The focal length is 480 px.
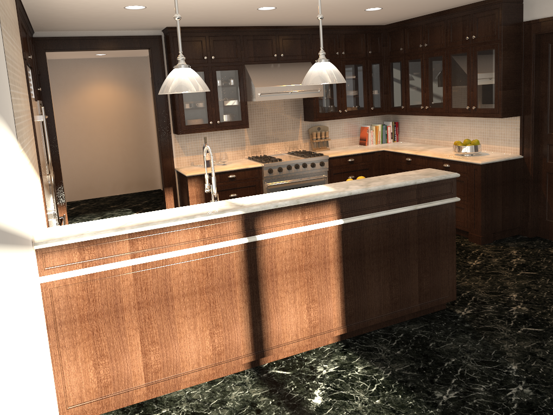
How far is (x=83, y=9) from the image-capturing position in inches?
158

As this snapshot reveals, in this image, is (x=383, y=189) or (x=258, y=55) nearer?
(x=383, y=189)

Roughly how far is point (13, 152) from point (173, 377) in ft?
5.31

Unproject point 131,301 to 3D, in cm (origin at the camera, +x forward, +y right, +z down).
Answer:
(277, -82, 53)

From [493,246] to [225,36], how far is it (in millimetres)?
3871

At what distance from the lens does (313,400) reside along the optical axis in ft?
9.48

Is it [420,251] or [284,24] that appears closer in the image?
[420,251]

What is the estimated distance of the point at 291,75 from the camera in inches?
233

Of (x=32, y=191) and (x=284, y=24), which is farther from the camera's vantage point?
(x=284, y=24)

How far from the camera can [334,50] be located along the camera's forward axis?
6.28 meters

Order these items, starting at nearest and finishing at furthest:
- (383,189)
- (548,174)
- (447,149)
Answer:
(383,189)
(548,174)
(447,149)

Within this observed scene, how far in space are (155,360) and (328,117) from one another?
435cm

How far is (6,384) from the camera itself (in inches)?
52.3

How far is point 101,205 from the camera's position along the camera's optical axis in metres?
8.43

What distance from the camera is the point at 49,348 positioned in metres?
2.63

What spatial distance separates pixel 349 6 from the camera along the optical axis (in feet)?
15.7

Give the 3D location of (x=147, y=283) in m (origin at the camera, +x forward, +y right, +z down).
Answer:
(2.78, -0.73, 0.43)

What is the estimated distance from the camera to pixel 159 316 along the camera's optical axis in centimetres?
285

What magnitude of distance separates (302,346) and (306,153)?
3.32 metres

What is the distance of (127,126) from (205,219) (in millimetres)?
6877

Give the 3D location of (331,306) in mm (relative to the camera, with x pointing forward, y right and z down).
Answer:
(3334, 374, 666)

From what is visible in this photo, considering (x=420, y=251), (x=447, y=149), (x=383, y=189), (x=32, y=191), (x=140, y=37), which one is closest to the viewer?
(x=32, y=191)

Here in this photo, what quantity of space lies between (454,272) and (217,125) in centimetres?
332
